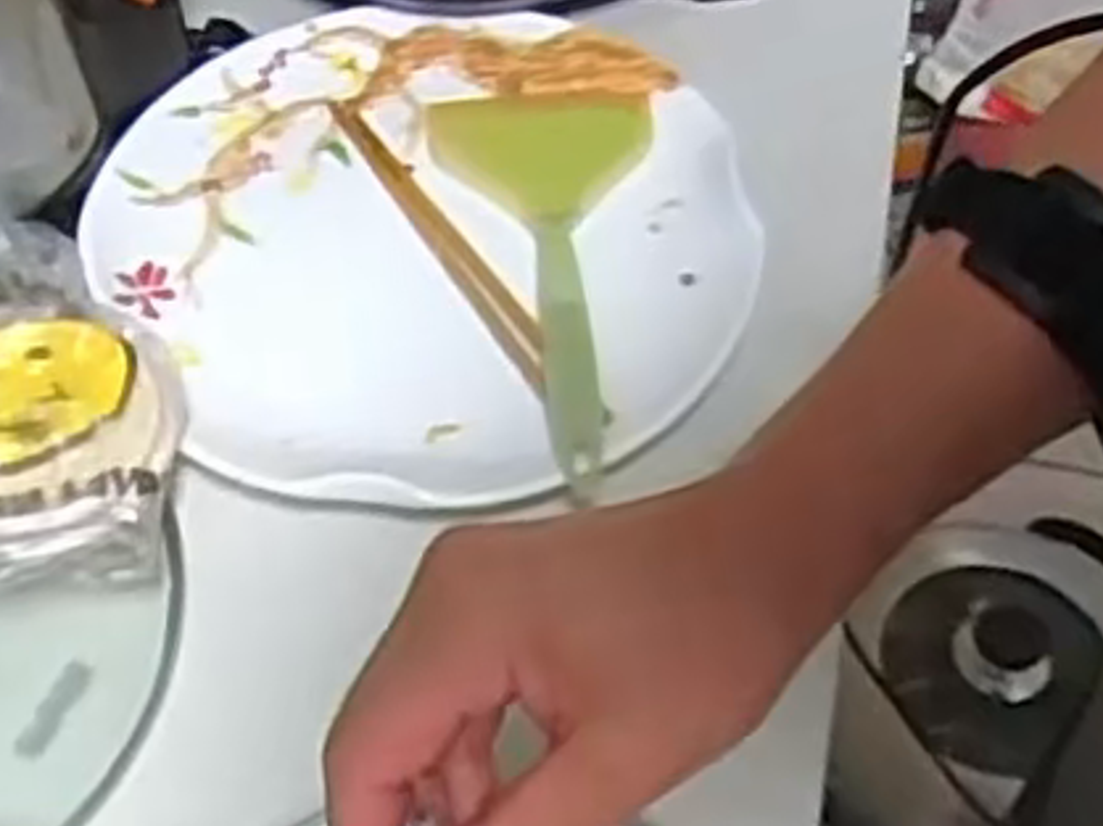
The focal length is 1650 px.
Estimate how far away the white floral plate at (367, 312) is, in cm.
81.3
